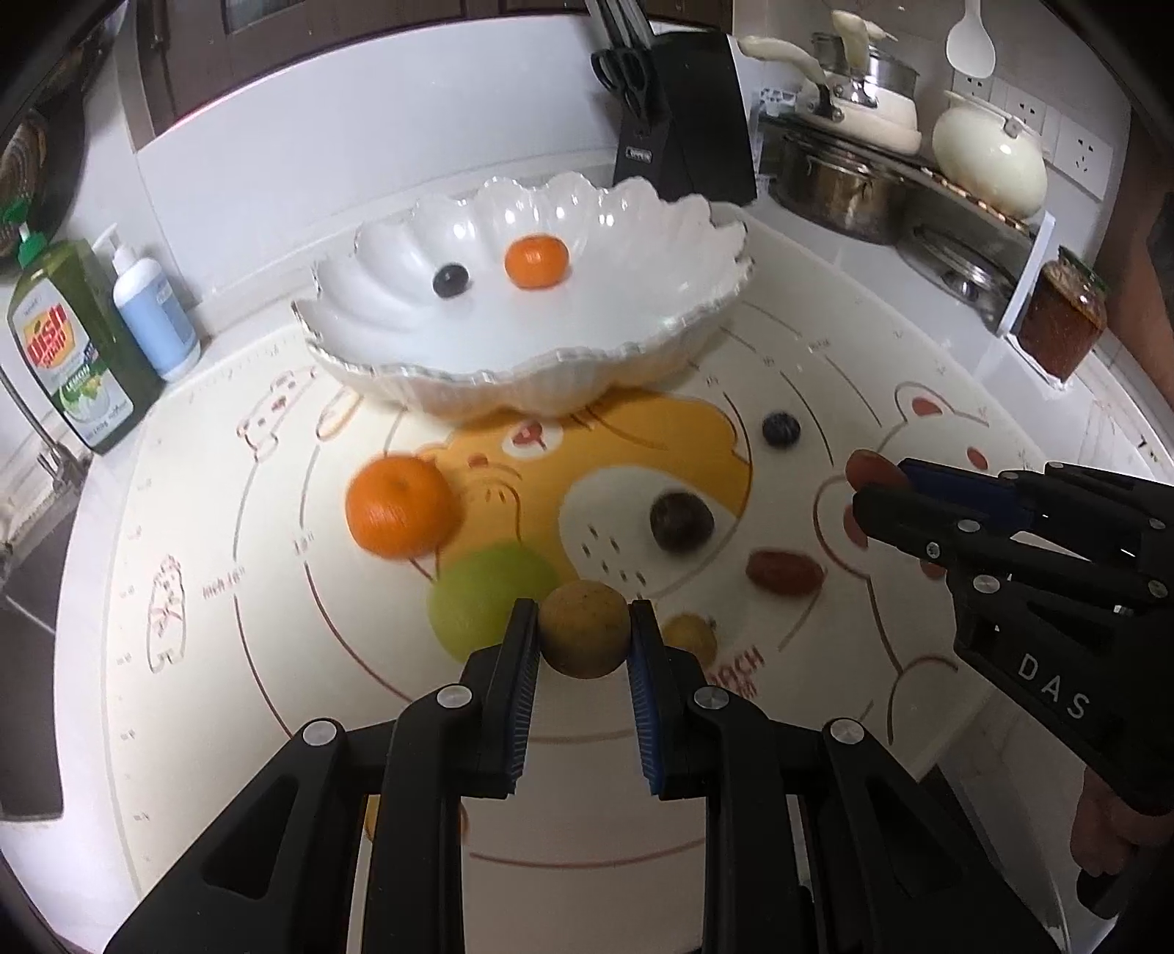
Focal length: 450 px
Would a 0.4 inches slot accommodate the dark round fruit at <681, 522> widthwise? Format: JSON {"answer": false}
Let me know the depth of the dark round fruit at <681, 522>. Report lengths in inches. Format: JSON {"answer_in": 6.9}
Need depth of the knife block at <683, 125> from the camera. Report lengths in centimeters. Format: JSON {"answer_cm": 33.3}
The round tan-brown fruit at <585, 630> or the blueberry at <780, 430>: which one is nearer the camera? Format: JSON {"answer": "round tan-brown fruit"}
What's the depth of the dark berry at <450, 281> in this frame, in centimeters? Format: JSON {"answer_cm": 29.2}
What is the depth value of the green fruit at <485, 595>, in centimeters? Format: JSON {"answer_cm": 13.8}
